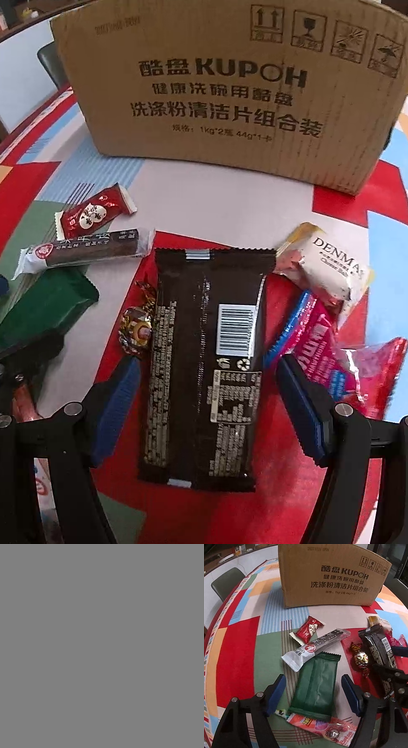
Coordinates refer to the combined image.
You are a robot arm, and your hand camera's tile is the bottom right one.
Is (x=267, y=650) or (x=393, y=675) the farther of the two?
(x=267, y=650)

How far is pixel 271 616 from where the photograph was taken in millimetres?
187

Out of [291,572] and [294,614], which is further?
[294,614]

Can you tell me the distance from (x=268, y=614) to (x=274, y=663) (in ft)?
0.369

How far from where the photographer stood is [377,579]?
13.0 cm

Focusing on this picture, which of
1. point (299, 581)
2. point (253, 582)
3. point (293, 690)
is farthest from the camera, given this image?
point (253, 582)

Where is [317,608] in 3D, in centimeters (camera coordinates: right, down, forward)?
(2.3, -8.2, 19.7)

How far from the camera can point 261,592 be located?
9.66 inches

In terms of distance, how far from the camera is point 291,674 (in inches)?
5.13

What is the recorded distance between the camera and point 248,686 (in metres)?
0.119

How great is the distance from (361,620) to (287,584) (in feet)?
0.560

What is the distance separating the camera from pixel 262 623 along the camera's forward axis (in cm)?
17.8

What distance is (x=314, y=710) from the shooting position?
95 mm

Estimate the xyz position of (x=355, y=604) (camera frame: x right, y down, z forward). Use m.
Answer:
(0.123, -0.107, 0.205)

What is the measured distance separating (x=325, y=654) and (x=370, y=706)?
0.092 metres

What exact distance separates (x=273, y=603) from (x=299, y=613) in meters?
0.077

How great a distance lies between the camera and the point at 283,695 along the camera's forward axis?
0.378 ft

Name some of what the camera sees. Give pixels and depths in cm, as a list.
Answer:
- cardboard box [330, 576]: 13.7 cm
- flat dark-green foil packet [316, 685]: 11.1 cm
